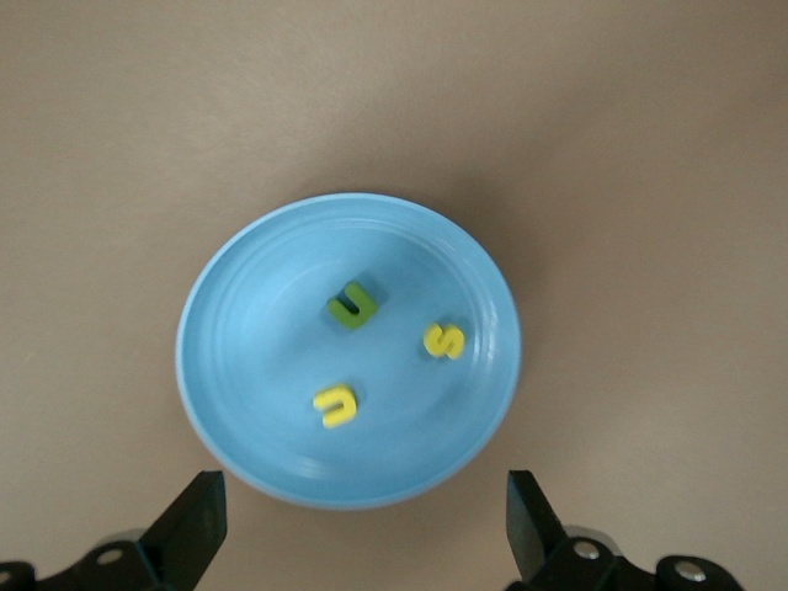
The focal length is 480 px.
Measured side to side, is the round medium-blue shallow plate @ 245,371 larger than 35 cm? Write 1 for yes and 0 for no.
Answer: 0
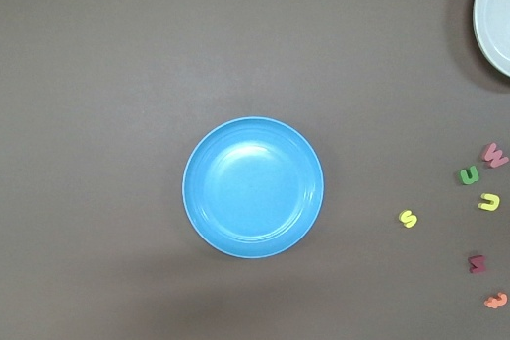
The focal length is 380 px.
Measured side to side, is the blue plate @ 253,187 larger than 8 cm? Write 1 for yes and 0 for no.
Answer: 1
